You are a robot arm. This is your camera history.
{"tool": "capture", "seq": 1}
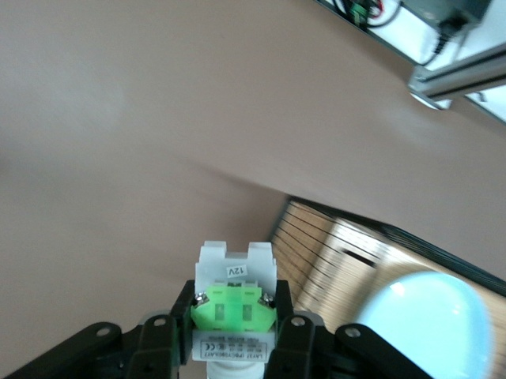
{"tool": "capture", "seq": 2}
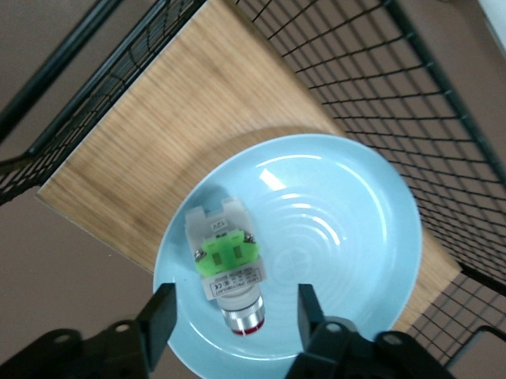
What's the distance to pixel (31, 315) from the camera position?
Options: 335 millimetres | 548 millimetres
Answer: 335 millimetres
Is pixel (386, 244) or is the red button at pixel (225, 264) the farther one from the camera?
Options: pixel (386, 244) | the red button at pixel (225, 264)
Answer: pixel (386, 244)
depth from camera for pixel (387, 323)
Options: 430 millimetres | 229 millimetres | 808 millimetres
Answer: 229 millimetres
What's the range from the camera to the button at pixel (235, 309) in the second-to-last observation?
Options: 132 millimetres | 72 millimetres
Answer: 132 millimetres
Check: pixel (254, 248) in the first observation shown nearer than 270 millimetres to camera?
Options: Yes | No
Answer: Yes
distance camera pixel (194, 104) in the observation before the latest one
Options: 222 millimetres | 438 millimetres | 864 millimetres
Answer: 438 millimetres
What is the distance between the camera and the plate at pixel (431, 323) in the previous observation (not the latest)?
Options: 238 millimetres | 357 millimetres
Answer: 357 millimetres
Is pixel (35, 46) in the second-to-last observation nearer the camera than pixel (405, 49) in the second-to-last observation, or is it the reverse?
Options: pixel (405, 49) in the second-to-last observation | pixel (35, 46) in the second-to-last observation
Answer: pixel (35, 46) in the second-to-last observation
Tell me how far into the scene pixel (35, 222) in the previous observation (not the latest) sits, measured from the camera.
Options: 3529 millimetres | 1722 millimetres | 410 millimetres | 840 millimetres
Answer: 410 millimetres
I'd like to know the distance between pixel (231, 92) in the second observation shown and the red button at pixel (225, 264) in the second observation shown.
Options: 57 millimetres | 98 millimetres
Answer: 98 millimetres
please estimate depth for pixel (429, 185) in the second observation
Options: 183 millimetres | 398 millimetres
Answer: 183 millimetres
